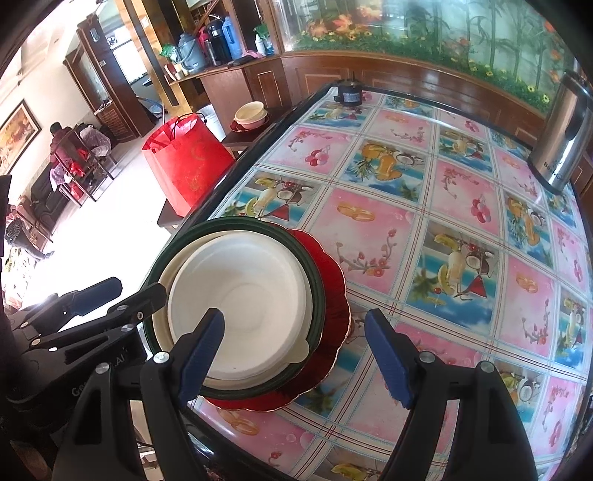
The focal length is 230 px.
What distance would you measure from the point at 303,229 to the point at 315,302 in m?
0.138

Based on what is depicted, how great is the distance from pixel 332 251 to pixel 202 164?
0.515 m

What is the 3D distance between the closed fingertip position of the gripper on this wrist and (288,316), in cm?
4.5

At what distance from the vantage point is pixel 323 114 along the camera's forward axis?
0.447 m

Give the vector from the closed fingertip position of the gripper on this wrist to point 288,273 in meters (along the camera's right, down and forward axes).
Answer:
(-0.006, -0.018, 0.058)

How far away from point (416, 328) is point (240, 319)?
0.605 feet

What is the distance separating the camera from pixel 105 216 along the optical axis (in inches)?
67.81

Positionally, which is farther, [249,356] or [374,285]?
[374,285]

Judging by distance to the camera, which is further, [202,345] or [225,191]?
[225,191]

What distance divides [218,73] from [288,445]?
5.554 ft

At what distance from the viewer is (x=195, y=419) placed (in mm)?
193

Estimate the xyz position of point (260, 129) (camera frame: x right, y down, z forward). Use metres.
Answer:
(-0.154, -0.553, 0.934)

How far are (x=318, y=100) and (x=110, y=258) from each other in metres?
1.851

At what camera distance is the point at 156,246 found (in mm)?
1336

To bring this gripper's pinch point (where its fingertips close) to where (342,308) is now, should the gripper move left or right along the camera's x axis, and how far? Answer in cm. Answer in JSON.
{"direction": "right", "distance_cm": 4.1}

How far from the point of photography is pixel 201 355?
8.1 centimetres

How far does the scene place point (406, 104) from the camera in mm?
429

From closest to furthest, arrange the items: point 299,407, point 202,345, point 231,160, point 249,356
point 202,345 → point 249,356 → point 299,407 → point 231,160

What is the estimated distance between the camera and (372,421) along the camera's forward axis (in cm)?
17.0

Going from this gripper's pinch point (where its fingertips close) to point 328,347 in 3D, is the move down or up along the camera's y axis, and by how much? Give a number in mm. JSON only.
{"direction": "down", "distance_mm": 46}

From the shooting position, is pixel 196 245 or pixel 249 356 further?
pixel 196 245

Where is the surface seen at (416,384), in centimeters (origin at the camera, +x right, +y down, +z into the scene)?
(4.2, 4.6, 6.0)

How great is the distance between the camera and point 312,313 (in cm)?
17.8

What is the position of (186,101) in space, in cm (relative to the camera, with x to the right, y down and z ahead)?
(-94.1, -130.5, 151.7)

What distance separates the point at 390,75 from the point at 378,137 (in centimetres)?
89.7

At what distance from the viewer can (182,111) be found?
1.641 metres

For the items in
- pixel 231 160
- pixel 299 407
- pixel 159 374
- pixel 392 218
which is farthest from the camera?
pixel 231 160
